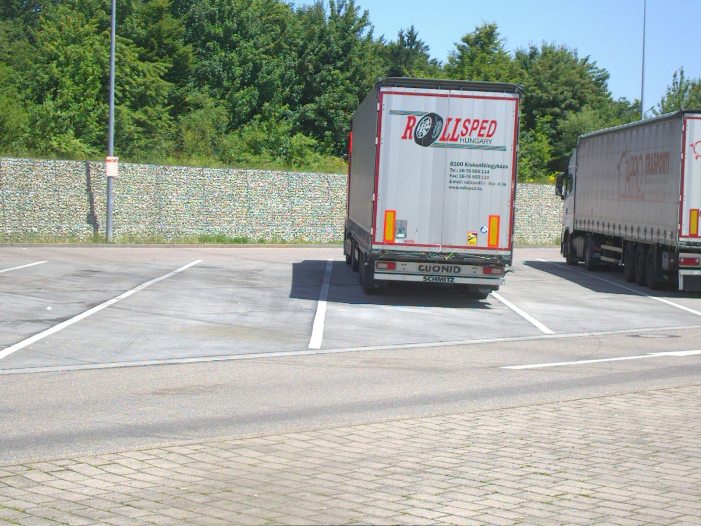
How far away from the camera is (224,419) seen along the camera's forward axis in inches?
454

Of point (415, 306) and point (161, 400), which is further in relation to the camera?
point (415, 306)

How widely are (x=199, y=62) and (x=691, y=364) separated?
133ft

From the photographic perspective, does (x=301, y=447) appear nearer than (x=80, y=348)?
Yes

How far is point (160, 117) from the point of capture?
2069 inches

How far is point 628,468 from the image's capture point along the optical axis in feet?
29.1

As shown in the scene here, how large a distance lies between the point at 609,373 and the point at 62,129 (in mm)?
37171

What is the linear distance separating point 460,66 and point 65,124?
85.7 ft

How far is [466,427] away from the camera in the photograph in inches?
408

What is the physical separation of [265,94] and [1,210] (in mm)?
14294

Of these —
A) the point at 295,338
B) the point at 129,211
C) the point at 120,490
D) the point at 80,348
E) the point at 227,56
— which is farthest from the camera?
the point at 227,56

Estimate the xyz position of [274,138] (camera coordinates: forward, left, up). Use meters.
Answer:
(56.31, 2.84, 4.63)

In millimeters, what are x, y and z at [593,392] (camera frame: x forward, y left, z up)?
(13985, -2268, -1196)

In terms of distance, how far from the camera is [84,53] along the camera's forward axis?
51323 mm

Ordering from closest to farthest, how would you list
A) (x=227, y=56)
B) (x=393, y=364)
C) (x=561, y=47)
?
(x=393, y=364) → (x=227, y=56) → (x=561, y=47)

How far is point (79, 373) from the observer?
15525 millimetres

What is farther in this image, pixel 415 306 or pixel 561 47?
pixel 561 47

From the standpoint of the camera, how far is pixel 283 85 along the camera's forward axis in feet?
189

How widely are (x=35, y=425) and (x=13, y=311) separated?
37.4 ft

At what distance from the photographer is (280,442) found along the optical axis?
370 inches

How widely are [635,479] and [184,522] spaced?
2.89 metres

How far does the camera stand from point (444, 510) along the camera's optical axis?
299 inches

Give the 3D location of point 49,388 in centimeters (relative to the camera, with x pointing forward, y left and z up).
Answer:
(1388, 278, -115)
